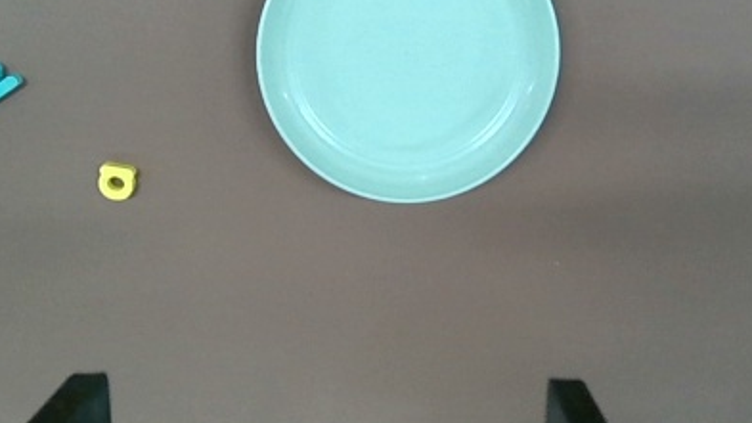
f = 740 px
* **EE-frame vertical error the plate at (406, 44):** 7.4 centimeters up.
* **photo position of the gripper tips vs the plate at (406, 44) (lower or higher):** Lower.
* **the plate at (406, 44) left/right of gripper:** Right.
